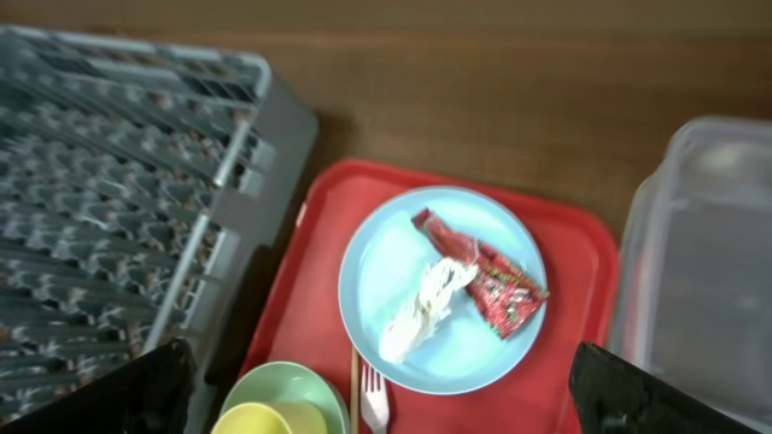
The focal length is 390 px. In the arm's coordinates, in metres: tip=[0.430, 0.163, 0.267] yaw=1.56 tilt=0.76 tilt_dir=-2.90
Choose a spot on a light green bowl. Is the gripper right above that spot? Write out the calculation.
Light green bowl: at (280, 381)
Where the gripper would land: (452, 343)
Offset right in the picture ≈ -0.158 m
Offset up in the picture ≈ -0.035 m
Picture right, in the arm's axes = (cos(yaw), sin(yaw)) = (cos(1.56), sin(1.56)) = (0.011, 1.000)
Picture up, in the arm's axes = (-sin(yaw), cos(yaw)) = (-1.000, 0.011)
Move = offset right · picture right + offset up · picture up = -0.158 · (0.011, 1.000) + (-0.035) · (-1.000, 0.011) = (0.033, -0.158) m
Target = tip + move = (0.430, 0.163) + (0.033, -0.158) = (0.463, 0.005) m
Distance to move = √(0.033² + (-0.158)²) = 0.161 m
Lined up (within 0.02 m)? 0.161 ≥ 0.02, so no
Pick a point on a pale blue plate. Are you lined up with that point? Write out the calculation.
Pale blue plate: at (465, 357)
Where the gripper would land: (452, 343)
Offset right in the picture ≈ 0.010 m
Offset up in the picture ≈ -0.011 m
Picture right, in the arm's axes = (cos(yaw), sin(yaw)) = (cos(1.56), sin(1.56)) = (0.011, 1.000)
Picture up, in the arm's axes = (-sin(yaw), cos(yaw)) = (-1.000, 0.011)
Move = offset right · picture right + offset up · picture up = 0.010 · (0.011, 1.000) + (-0.011) · (-1.000, 0.011) = (0.011, 0.010) m
Target = tip + move = (0.430, 0.163) + (0.011, 0.010) = (0.441, 0.173) m
Distance to move = √(0.011² + 0.010²) = 0.015 m
Lined up (within 0.02 m)? 0.015 < 0.02, so yes
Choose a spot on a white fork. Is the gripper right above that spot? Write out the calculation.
White fork: at (374, 383)
Where the gripper would land: (452, 343)
Offset right in the picture ≈ -0.071 m
Offset up in the picture ≈ -0.035 m
Picture right, in the arm's axes = (cos(yaw), sin(yaw)) = (cos(1.56), sin(1.56)) = (0.011, 1.000)
Picture up, in the arm's axes = (-sin(yaw), cos(yaw)) = (-1.000, 0.011)
Move = offset right · picture right + offset up · picture up = -0.071 · (0.011, 1.000) + (-0.035) · (-1.000, 0.011) = (0.034, -0.071) m
Target = tip + move = (0.430, 0.163) + (0.034, -0.071) = (0.464, 0.092) m
Distance to move = √(0.034² + (-0.071)²) = 0.079 m
Lined up (within 0.02 m)? 0.079 ≥ 0.02, so no
